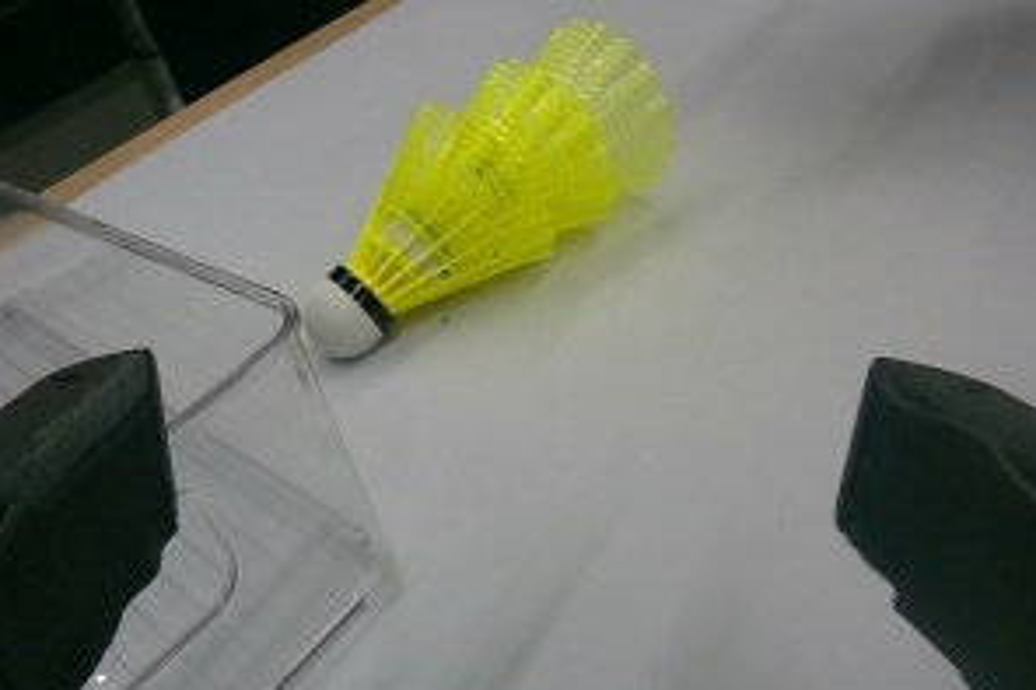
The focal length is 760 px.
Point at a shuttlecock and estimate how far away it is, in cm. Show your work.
Location: (509, 173)
Opposite edges: (331, 273), (656, 81)
Span in the image = √((656 − 331)² + (273 − 81)²) = 377 px
Real span ≈ 13.1 cm
Distance from the camera = focal length × real span ÷ span in the image = 760 × 13.1 ÷ 377 = 26.4 cm
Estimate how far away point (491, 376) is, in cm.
23.7
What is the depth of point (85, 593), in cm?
7.4
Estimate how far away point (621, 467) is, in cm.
20.0
